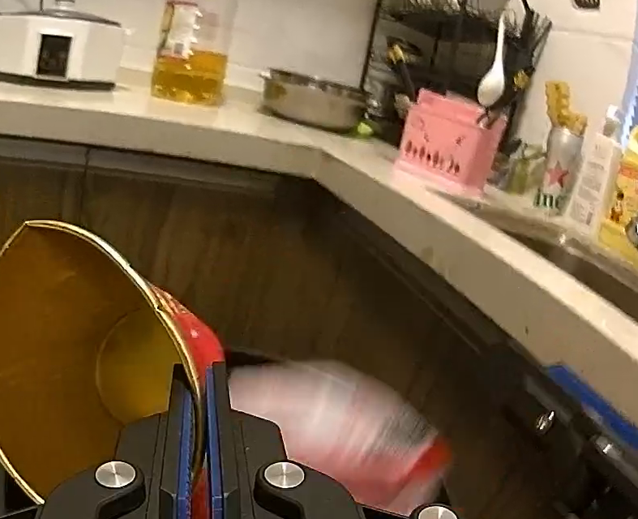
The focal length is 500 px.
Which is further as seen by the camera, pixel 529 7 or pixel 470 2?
pixel 529 7

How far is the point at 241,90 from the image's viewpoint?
47.26 inches

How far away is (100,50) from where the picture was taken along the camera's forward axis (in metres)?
0.806

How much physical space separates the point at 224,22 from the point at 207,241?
0.513m

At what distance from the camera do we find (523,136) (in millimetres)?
1093

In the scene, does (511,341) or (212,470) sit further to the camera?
(511,341)

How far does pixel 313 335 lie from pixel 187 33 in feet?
2.116

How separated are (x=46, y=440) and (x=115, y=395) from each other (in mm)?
31

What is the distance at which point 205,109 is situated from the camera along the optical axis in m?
0.911

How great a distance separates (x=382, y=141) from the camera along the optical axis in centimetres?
123.2

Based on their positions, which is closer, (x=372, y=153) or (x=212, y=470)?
(x=212, y=470)

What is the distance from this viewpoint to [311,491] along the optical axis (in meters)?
0.076

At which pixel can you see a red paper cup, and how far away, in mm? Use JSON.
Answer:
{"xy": [76, 343], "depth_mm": 149}

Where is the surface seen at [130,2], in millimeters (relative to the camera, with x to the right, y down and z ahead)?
(-422, -627, 1016)

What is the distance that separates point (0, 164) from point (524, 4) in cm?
114.9

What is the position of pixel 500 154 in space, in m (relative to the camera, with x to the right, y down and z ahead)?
(0.414, -0.227, 1.039)

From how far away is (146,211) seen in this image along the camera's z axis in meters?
0.700

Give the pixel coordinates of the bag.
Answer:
(336,432)

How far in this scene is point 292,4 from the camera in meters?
1.180
